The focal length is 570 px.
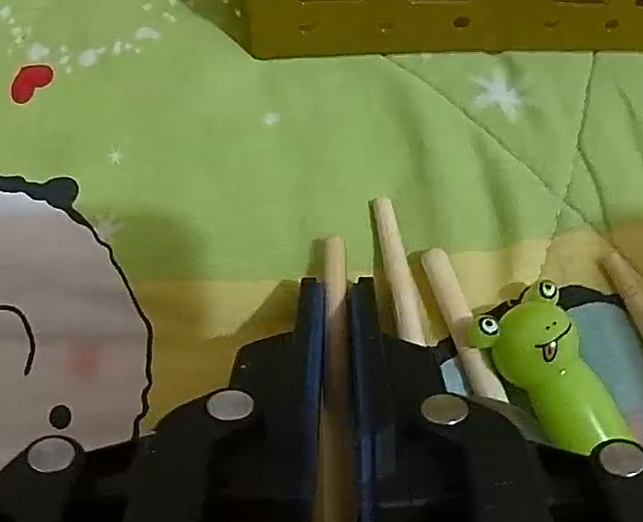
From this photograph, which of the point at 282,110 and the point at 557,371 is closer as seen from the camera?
the point at 557,371

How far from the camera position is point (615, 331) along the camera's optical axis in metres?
0.120

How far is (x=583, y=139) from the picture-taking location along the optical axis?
0.471 ft

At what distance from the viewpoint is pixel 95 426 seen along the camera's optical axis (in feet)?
0.374

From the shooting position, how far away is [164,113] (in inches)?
5.74

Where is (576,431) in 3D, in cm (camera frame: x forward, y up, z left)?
(10.4, -3.6, -5.0)

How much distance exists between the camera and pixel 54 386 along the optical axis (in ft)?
0.383

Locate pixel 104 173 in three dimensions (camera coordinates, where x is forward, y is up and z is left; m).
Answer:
(0.138, 0.021, 0.056)

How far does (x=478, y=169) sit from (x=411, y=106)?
2.6 centimetres

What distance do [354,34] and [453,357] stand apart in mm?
90

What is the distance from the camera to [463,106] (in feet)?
0.486

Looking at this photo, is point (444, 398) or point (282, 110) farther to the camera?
point (282, 110)

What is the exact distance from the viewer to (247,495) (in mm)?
68

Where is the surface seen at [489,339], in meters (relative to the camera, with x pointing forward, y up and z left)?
(0.113, -0.017, -0.034)

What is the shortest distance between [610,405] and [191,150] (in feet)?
0.379

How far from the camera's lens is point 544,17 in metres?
0.147

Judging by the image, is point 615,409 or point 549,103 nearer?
point 615,409

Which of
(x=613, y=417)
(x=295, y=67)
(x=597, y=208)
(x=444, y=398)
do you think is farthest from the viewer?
(x=295, y=67)

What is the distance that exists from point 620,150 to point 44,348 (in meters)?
0.155

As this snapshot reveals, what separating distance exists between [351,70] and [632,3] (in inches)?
3.52

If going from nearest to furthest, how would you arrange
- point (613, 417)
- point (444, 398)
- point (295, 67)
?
1. point (444, 398)
2. point (613, 417)
3. point (295, 67)

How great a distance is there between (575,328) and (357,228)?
5.6cm

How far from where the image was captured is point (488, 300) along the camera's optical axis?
126 mm
